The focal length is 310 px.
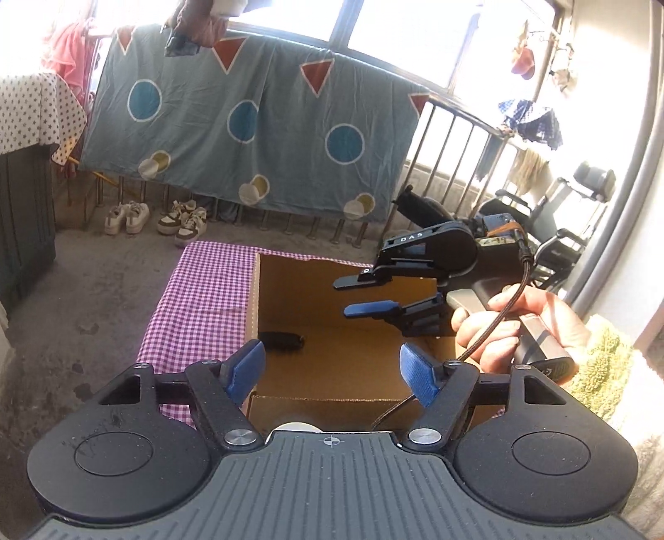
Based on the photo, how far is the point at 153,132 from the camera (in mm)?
1171

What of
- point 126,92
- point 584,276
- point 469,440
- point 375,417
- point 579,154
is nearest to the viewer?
point 469,440

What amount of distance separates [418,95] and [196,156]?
1.116 metres

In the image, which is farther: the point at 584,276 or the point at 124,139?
the point at 124,139

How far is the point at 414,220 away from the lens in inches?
50.43

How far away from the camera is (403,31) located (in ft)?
4.271

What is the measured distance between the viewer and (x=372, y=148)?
144.3 centimetres

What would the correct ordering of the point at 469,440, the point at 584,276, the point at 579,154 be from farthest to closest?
the point at 579,154 → the point at 584,276 → the point at 469,440

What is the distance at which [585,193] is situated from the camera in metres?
1.204

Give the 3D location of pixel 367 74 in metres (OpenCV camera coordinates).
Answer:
(0.158, -0.933, 1.236)

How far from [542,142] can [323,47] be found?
1.205m

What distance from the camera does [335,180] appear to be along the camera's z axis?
1.502 metres

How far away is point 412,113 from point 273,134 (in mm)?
693

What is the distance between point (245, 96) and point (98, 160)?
0.804m

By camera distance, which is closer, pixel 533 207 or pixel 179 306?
pixel 179 306

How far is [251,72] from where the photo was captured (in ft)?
3.735

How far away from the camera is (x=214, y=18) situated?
71.9cm

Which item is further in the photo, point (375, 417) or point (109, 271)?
point (109, 271)

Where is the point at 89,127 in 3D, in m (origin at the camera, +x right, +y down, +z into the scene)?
(-1.186, -0.714, 1.038)

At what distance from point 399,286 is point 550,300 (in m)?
0.247

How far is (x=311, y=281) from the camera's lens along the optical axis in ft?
1.299

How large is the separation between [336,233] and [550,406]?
5.478 feet

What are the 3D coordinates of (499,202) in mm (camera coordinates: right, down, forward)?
(844, -363, 1394)
